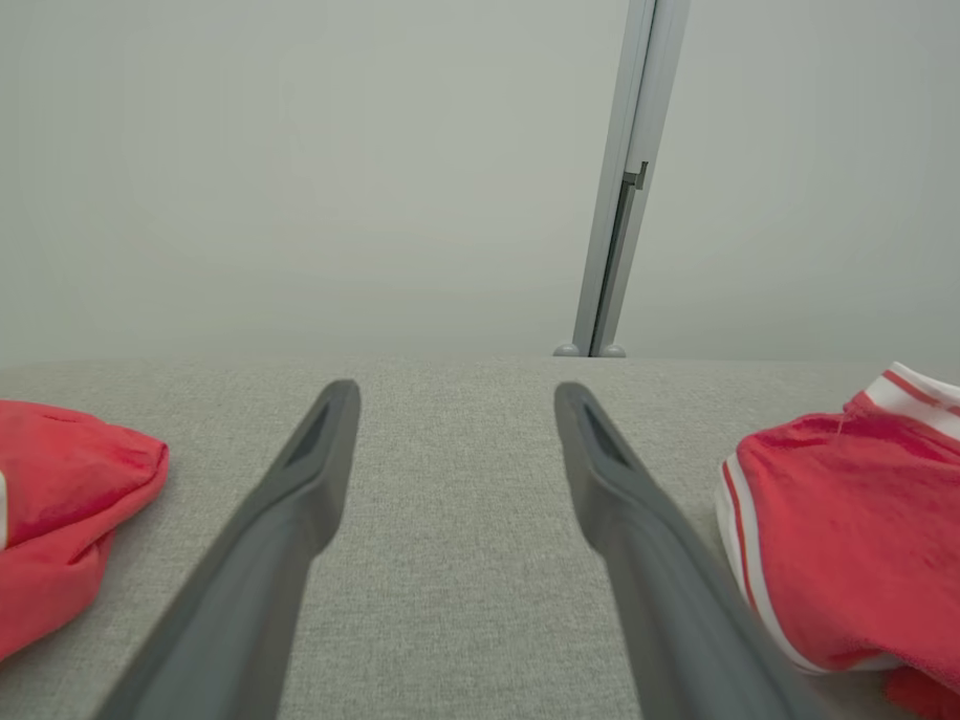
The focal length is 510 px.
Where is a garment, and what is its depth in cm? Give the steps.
Position in the image: (932, 520)
Endpoints: (931, 378), (931, 719)
Size in the image = 719 - 378 = 341 px
True size ~ 12.8 cm
Distance = focal length * true size / size in the image = 510 * 12.8 / 341 = 19.1 cm
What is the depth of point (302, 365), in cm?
42.5
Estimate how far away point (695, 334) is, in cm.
77.6
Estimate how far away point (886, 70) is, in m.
0.611
